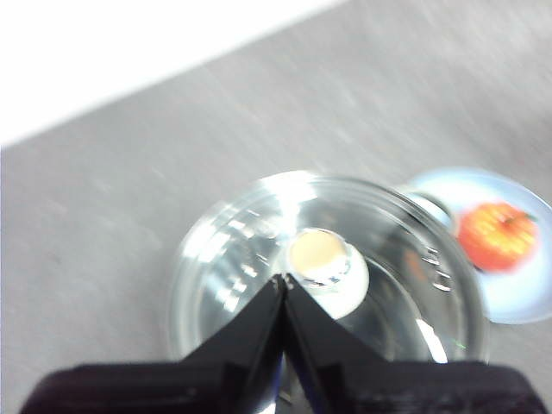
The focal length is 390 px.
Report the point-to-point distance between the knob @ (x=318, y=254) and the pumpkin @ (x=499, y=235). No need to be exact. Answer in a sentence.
The distance from the knob @ (x=318, y=254) to the pumpkin @ (x=499, y=235) is 0.26 m.
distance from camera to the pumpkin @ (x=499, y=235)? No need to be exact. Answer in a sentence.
Relative to the camera, the pumpkin @ (x=499, y=235) sits at a depth of 0.41 m.
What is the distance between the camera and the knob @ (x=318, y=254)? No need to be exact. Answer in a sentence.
The knob @ (x=318, y=254) appears at a camera distance of 0.26 m.
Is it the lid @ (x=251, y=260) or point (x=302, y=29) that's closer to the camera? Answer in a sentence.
Comparing the lid @ (x=251, y=260) and point (x=302, y=29), the smaller distance from the camera belongs to the lid @ (x=251, y=260).
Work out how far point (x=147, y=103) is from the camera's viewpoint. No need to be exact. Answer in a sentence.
From where the picture was taken, point (x=147, y=103) is about 0.69 m away.
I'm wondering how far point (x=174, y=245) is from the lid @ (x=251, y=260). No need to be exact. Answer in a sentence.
Taking depth into account, the lid @ (x=251, y=260) and point (x=174, y=245) are 0.17 m apart.
